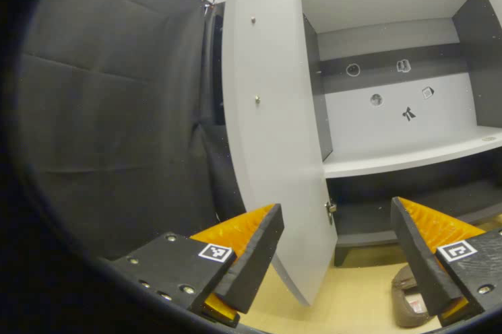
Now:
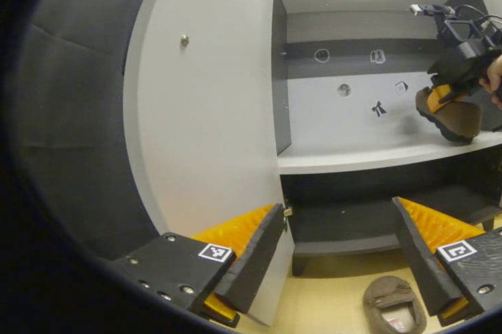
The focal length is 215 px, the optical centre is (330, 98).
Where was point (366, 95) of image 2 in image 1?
[396, 102]
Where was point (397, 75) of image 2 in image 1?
[423, 81]
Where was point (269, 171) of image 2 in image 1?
[317, 176]
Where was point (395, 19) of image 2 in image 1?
[416, 27]
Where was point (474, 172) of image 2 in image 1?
[497, 167]
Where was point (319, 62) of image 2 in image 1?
[351, 76]
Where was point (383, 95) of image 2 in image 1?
[412, 101]
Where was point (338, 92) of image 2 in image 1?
[371, 102]
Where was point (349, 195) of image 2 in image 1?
[386, 193]
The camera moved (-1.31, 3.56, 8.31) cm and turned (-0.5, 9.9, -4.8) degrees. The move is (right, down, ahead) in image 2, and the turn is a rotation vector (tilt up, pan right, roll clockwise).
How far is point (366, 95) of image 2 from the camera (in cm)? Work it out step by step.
Same point in image 1: (396, 102)
Lens distortion: small
Corrected for the turn = (396, 102) rotated by (0.5, -9.9, 4.8) degrees = (357, 104)
Shift in x = 357 − 366 = -9 px, too small to triangulate
Depth ≈ 65.6 cm
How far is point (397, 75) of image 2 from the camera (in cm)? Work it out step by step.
Same point in image 1: (423, 81)
Lens distortion: too large to triangulate
Depth ≈ 66.3 cm
